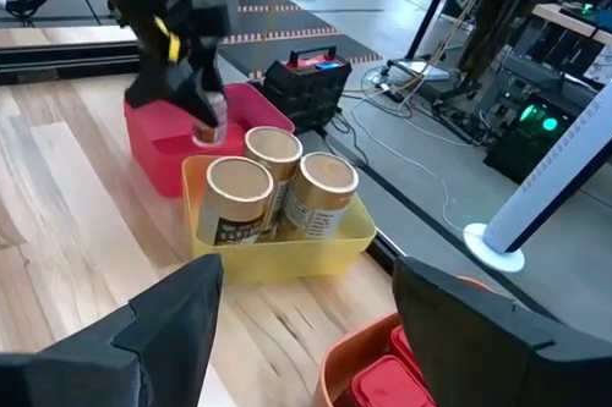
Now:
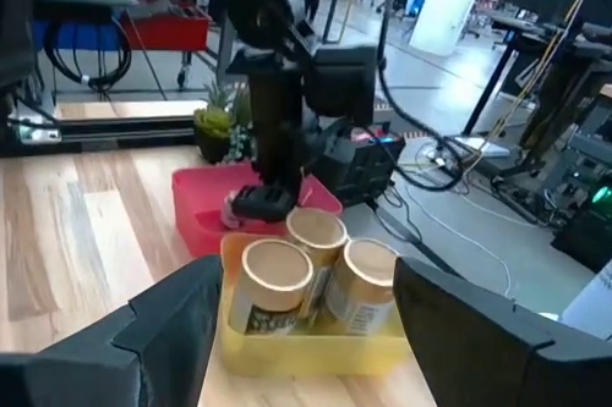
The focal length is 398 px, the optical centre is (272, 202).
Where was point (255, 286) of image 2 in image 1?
[220, 200]
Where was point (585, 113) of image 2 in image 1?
[518, 33]
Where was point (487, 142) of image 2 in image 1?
[429, 65]
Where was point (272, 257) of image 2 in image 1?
[234, 172]
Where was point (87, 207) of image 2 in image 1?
[36, 140]
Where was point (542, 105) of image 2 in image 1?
[479, 27]
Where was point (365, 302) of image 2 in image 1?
[321, 209]
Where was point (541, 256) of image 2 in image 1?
[474, 172]
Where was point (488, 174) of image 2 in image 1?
[430, 97]
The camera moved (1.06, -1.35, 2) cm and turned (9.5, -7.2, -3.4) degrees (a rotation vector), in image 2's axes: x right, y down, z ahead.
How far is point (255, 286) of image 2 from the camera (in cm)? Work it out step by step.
Same point in image 1: (220, 200)
Lens distortion: small
With the camera's turn undone = (220, 200) rotated by (-9.5, 7.2, 3.4) degrees = (268, 265)
Shift in y = 265 - 286 = -21 px
Pixels from centre = 265 - 202 = 63 px
Depth = (focal length * move down - pixels from centre * move ahead) / shift = (398 * (-1.35) - 63 * 2) / (-21) = (-537.3 - 126) / (-21) = -663.3 / (-21) = 31.6 cm
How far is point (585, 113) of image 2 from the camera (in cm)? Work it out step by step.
Same point in image 1: (518, 33)
Lens distortion: small
With the camera's turn undone = (518, 33) rotated by (-9.5, 7.2, 3.4) degrees = (585, 111)
Shift in y = 111 - 113 = -2 px, too small to triangulate
Depth by eye ~ 261.5 cm
